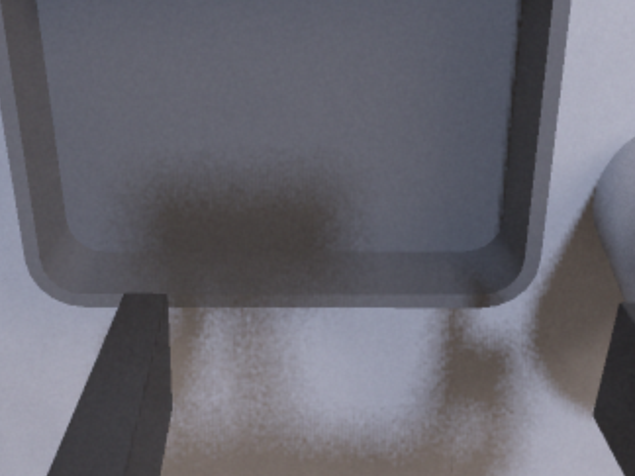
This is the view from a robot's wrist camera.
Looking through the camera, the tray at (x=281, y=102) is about two hundred thirteen millimetres away.
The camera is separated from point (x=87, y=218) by two hundred thirty millimetres.
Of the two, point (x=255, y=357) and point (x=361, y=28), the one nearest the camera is point (x=361, y=28).
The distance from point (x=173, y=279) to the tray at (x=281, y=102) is sixty millimetres.
